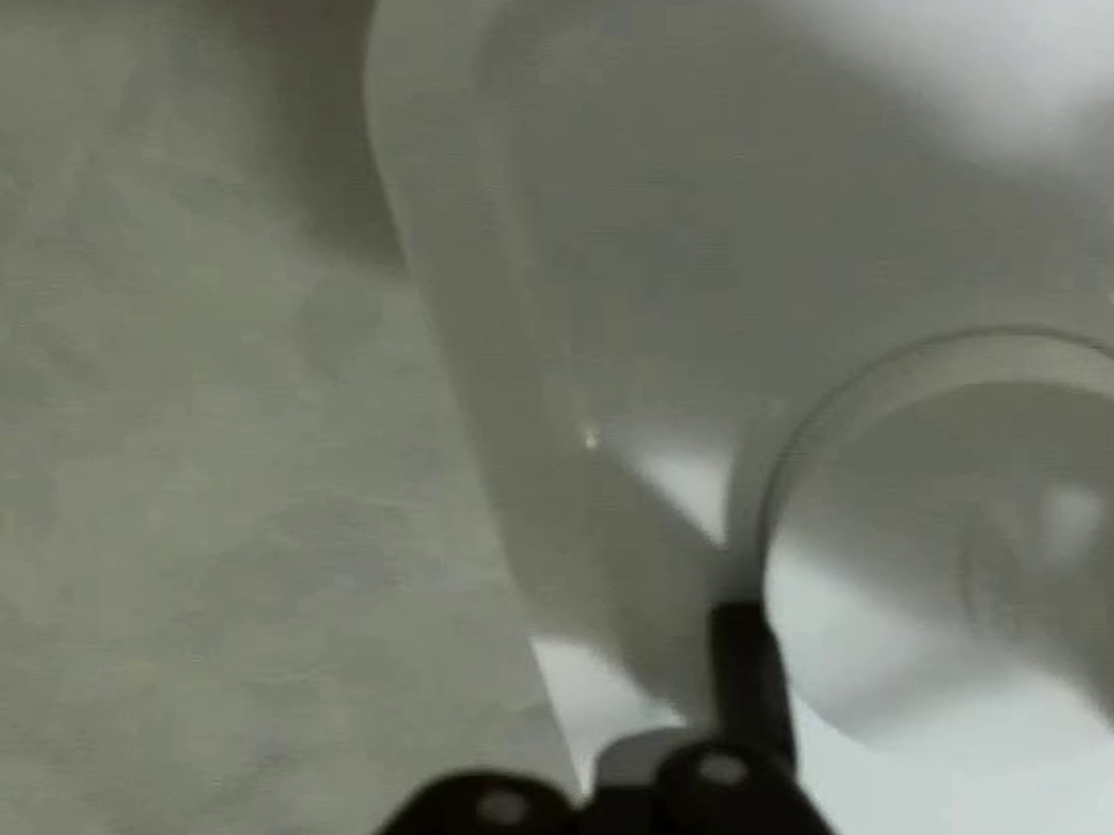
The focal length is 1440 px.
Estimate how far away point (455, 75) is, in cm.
15.2
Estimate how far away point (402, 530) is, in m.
0.376
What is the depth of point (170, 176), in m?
0.329
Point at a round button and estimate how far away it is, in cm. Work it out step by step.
Position in the image: (1004, 522)
Edge pixels: (998, 333), (998, 763)
Apparent size = 763 - 333 = 430 px
True size ≈ 4.8 cm
Depth = focal length × true size / apparent size = 1440 × 4.8 / 430 = 16.1 cm
